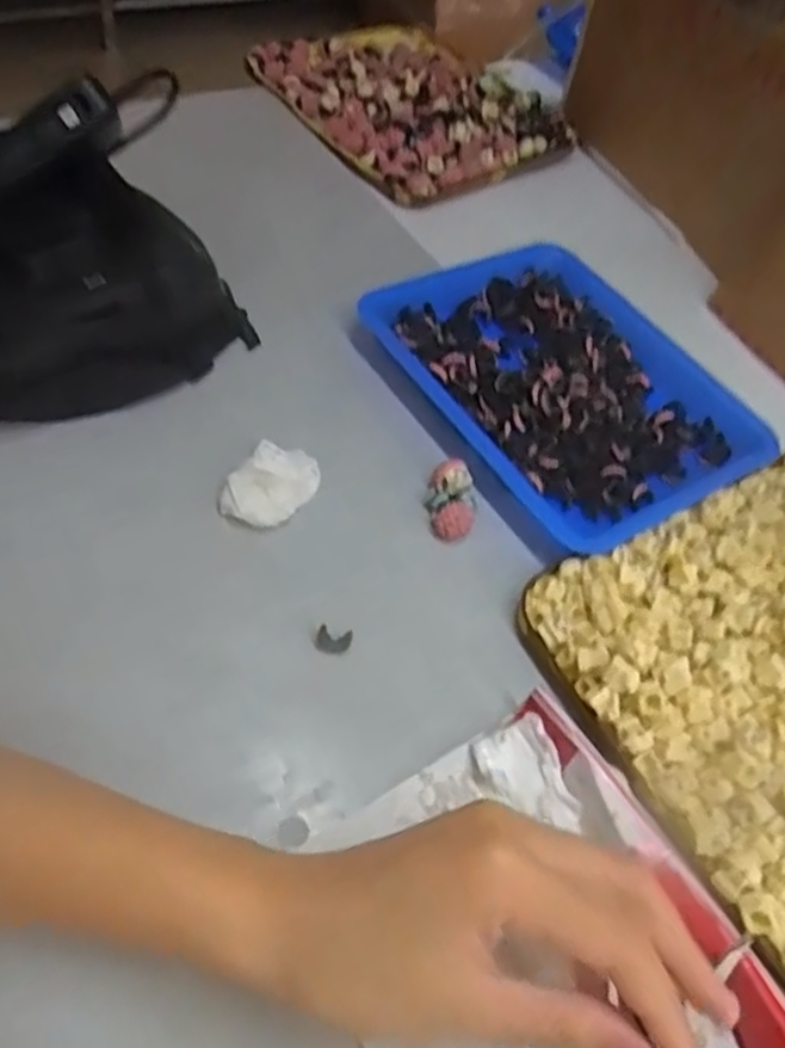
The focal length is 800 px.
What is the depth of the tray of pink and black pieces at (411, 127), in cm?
67.9
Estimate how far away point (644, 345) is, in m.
0.467
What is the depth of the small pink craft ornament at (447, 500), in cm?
42.3
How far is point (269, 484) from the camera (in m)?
0.403
